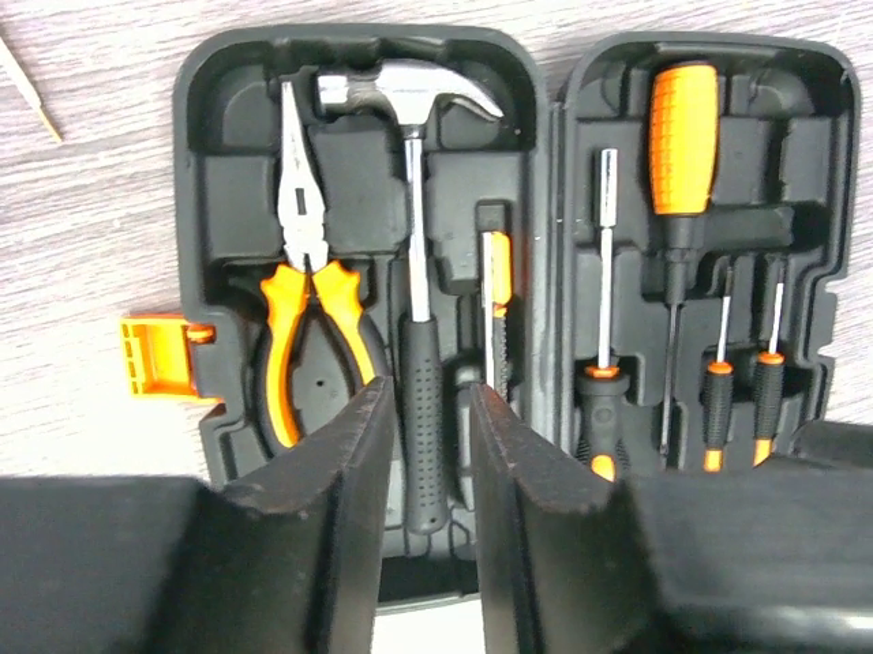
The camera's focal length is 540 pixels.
1. Reading the scene right to left like a line of text, which comes first, the hammer at (x=404, y=87) or the orange latch at (x=158, y=341)?
[A] the hammer
[B] the orange latch
A
2. Which direction, right or left, do you sweep the black-and-orange screwdriver at (x=684, y=121) to get it closer to the gripper, as the camera sees it?
[A] right
[B] left
B
3. Mirror the photo across its vertical centre line. From the orange latch at (x=158, y=341), which way is the hammer at (x=404, y=87) now, right or left?
[A] left
[B] right
A
4. If a scanner read this picture from top to bottom, which of the black-and-orange screwdriver at (x=684, y=121) or the orange latch at (x=158, y=341) would get scanned first?
[A] the black-and-orange screwdriver
[B] the orange latch
A
5. Is the gripper's right side, from the camera's view, the side facing the black-and-orange screwdriver at (x=684, y=121)?
[A] no
[B] yes
B
